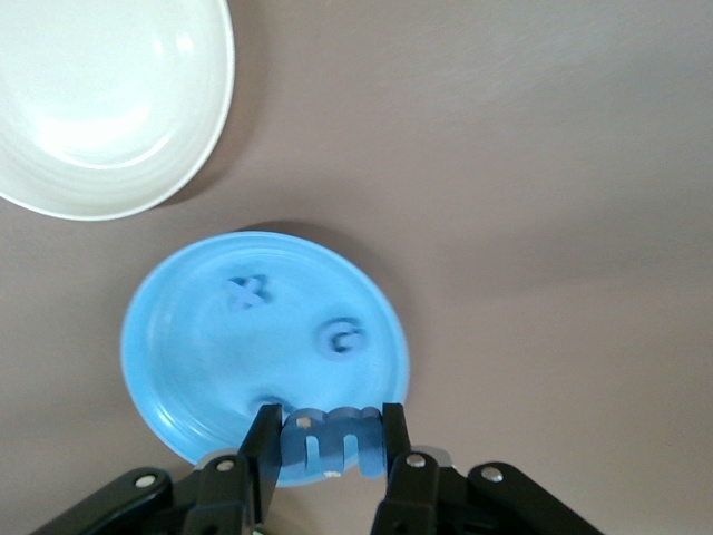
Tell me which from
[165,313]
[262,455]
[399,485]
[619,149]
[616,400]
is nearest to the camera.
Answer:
[399,485]

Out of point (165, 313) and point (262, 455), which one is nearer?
point (262, 455)

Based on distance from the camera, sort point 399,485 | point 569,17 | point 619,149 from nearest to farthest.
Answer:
point 399,485, point 569,17, point 619,149

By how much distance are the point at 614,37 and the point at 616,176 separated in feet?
0.275

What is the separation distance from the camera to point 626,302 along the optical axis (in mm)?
306

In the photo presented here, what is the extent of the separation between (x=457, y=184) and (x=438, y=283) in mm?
70

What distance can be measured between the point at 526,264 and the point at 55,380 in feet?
1.212

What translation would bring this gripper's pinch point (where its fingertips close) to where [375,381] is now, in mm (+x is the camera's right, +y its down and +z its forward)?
(23, 22, 152)

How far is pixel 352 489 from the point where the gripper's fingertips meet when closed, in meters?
0.237

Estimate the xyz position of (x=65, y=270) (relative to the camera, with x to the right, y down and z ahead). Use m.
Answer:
(-0.212, 0.001, 0.309)

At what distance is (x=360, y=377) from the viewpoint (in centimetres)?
31.9

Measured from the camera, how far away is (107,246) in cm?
30.3

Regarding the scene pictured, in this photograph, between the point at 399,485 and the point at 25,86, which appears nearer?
the point at 399,485

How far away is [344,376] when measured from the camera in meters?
0.322

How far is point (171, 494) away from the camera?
4.31 inches

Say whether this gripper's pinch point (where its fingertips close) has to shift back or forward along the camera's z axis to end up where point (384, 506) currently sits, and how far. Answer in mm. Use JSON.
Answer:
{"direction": "back", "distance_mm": 73}

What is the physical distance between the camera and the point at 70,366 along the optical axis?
0.332m

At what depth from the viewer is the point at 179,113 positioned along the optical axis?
0.889 feet

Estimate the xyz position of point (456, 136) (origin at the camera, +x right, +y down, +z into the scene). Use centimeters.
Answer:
(6.2, -8.5, 27.6)

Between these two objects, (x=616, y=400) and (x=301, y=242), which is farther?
(x=616, y=400)

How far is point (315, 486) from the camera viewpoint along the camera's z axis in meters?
0.363

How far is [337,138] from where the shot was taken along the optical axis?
278 mm

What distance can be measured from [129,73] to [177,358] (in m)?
0.195

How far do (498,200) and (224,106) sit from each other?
182 mm

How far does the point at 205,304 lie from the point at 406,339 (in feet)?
0.483

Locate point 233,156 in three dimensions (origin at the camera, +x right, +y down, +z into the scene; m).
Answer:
(-0.083, -0.074, 0.283)

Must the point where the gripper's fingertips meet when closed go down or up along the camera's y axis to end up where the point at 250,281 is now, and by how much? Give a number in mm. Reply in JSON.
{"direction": "up", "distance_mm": 51}
